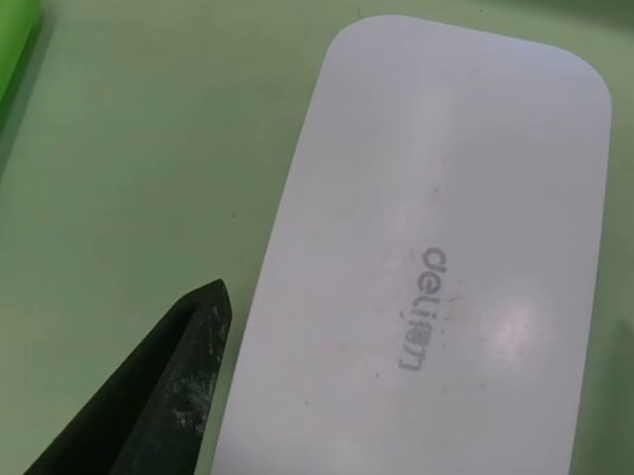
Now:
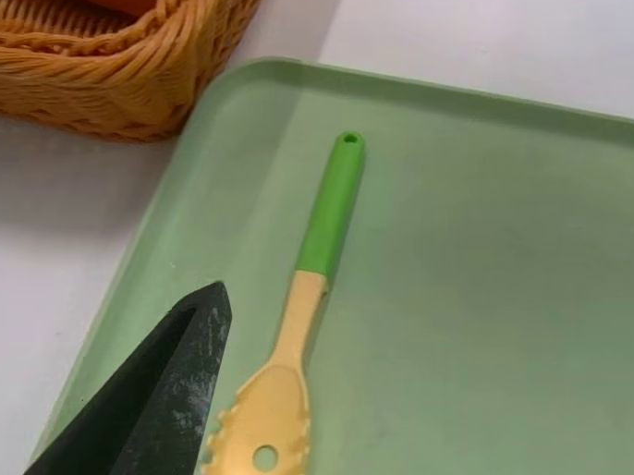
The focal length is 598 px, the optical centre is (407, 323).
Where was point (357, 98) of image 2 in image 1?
out of view
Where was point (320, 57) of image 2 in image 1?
out of view
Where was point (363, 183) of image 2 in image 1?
[44, 71]
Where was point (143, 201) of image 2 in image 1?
out of view
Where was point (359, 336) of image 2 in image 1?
[3, 378]
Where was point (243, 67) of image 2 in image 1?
out of view
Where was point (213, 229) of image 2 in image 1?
out of view
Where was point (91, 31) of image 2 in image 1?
out of view
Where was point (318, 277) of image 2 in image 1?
out of view
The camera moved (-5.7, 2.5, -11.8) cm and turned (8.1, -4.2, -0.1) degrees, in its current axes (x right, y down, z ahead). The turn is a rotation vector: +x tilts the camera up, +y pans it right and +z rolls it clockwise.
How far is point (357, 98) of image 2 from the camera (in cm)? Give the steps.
In image 1: out of view, so can't triangulate
Estimated depth: about 29.4 cm
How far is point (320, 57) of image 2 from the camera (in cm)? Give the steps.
In image 1: out of view, so can't triangulate
Estimated depth: about 30.8 cm
